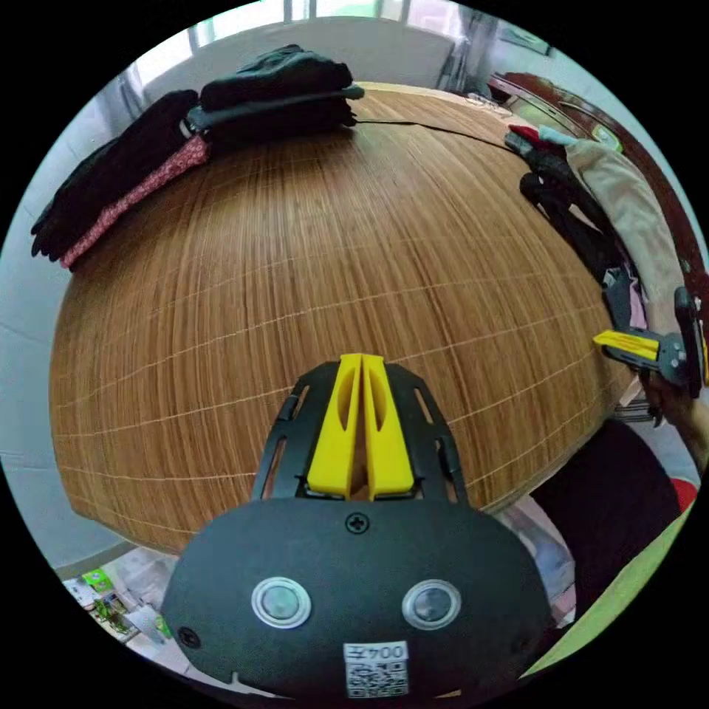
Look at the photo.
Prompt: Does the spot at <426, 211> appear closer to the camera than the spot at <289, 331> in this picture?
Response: Nope.

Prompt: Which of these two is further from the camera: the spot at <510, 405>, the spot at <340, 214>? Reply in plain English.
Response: The spot at <340, 214>, by depth.

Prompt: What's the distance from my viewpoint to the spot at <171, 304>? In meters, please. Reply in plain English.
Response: Around 0.214 m.

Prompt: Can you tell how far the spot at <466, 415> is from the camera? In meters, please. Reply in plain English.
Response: 0.196 m.

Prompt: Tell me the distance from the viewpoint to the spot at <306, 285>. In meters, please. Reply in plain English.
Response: It's roughly 0.220 m from the lens.

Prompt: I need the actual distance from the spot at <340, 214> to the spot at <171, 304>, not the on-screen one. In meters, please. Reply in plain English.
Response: Around 0.265 m, point to point.

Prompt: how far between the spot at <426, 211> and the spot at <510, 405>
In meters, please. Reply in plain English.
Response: 0.284 m

